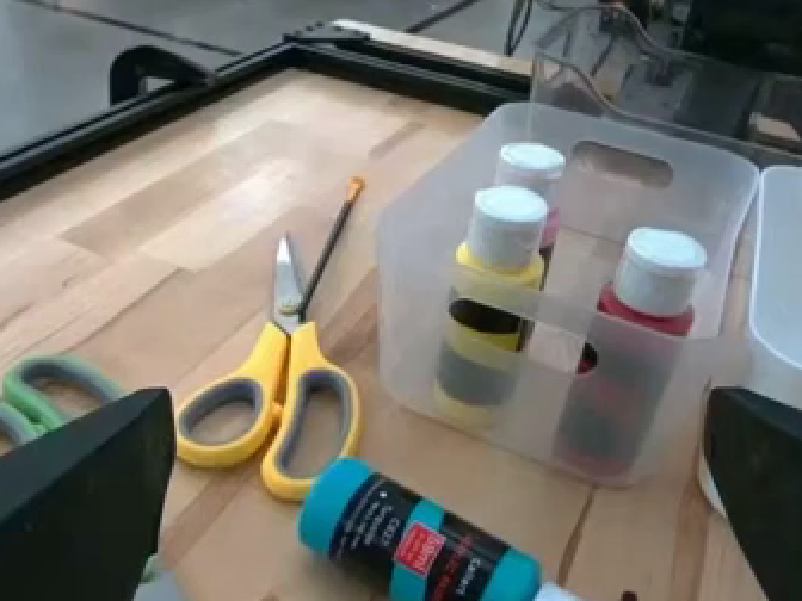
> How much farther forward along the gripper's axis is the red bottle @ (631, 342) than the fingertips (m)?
0.148m
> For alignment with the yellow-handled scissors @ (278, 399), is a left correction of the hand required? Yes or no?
Yes
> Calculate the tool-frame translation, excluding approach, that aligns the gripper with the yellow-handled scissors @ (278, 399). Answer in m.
Left by 0.052m / down by 0.104m
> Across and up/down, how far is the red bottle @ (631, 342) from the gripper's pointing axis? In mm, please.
Right by 78mm / down by 55mm
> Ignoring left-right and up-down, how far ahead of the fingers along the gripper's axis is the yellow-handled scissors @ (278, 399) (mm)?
197mm
